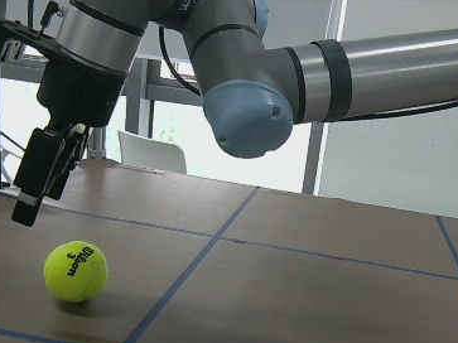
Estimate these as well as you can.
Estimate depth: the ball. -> About 634 millimeters.
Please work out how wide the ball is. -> About 68 millimeters.
